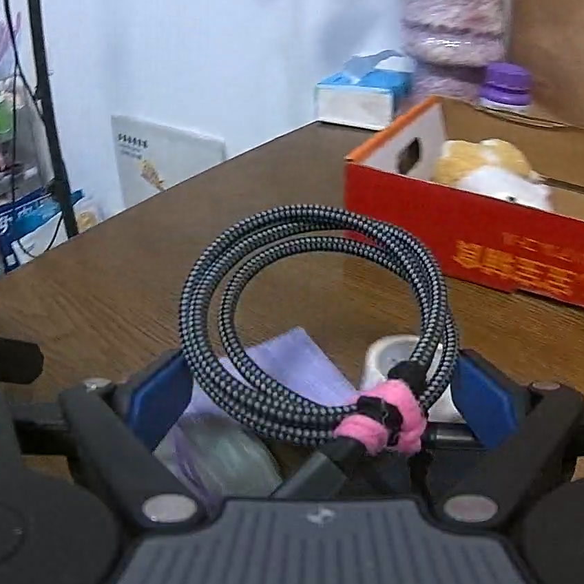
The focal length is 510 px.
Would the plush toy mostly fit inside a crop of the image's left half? No
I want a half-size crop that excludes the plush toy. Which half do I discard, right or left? Right
